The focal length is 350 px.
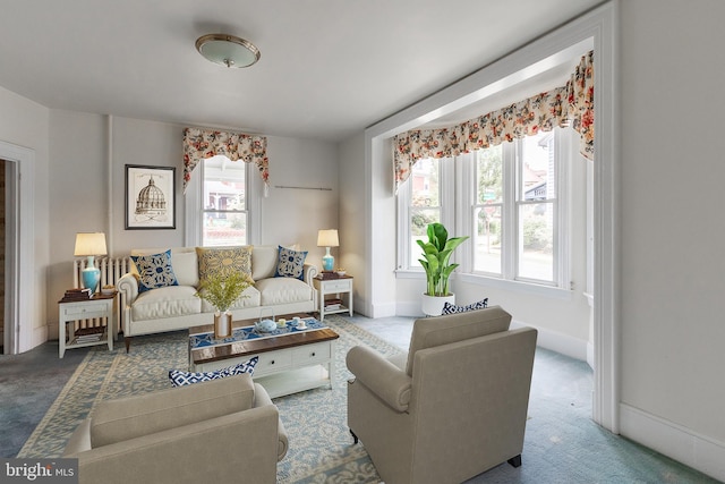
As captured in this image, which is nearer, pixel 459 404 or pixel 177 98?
pixel 459 404

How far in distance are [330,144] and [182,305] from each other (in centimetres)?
324

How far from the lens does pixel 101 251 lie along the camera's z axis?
378 cm

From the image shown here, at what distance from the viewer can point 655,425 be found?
196cm

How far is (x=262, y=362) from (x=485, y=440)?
155 cm

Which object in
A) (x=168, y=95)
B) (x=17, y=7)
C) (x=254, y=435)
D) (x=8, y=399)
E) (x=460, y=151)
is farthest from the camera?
(x=460, y=151)

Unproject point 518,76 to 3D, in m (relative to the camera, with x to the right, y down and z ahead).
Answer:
(1.25, -1.33, 2.79)

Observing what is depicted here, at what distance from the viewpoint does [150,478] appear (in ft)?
3.06

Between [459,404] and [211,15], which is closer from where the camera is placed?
[459,404]

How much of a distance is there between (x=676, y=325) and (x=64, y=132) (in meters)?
5.89

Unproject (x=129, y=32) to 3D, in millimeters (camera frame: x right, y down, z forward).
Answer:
(-1638, -1475, 2436)

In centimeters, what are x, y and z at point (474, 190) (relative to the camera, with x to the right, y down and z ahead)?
(143, -65, 444)

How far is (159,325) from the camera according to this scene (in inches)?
144

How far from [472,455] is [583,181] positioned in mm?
2734

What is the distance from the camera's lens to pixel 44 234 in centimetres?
392

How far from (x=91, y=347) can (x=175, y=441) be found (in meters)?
3.68

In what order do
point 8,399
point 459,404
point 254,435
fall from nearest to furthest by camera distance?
point 254,435
point 459,404
point 8,399

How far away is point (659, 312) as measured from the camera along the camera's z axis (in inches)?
76.9

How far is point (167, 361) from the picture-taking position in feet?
10.9

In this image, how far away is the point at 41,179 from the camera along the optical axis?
3859mm

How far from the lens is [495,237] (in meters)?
4.25

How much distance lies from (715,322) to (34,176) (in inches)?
228

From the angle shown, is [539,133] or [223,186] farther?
[223,186]
